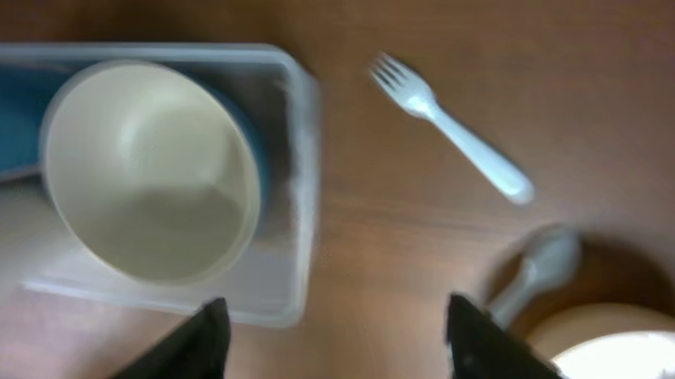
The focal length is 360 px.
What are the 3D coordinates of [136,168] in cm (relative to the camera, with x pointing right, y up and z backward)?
(-19.4, 2.0, -33.8)

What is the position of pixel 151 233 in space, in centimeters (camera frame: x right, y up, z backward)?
(-17.2, -4.1, -32.5)

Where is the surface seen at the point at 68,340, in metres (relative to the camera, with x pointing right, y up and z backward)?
(-0.344, -0.193, -0.445)

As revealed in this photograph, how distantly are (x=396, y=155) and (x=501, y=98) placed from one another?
0.092 meters

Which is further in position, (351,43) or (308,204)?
(308,204)

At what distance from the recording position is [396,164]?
0.307 metres

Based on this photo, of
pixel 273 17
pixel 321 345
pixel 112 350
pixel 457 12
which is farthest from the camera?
pixel 112 350

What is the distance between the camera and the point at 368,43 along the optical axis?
0.284m

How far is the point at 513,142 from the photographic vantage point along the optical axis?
0.935 ft

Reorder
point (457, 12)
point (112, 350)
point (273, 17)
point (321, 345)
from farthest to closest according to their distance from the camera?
point (112, 350) > point (321, 345) > point (273, 17) > point (457, 12)

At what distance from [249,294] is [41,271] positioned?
0.585 feet

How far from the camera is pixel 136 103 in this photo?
0.300 metres

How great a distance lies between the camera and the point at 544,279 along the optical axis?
0.308 metres

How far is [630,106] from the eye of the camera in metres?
0.264

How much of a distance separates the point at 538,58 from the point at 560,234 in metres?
0.143

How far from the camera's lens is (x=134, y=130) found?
32.3 cm

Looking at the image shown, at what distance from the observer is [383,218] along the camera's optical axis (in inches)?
12.67

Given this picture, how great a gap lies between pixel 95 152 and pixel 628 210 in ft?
1.431

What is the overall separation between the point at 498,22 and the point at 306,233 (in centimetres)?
23.5

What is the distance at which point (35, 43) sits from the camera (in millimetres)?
336

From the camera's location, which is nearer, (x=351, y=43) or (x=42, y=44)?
(x=351, y=43)

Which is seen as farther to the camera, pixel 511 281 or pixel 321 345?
pixel 321 345

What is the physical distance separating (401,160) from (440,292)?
0.423 feet
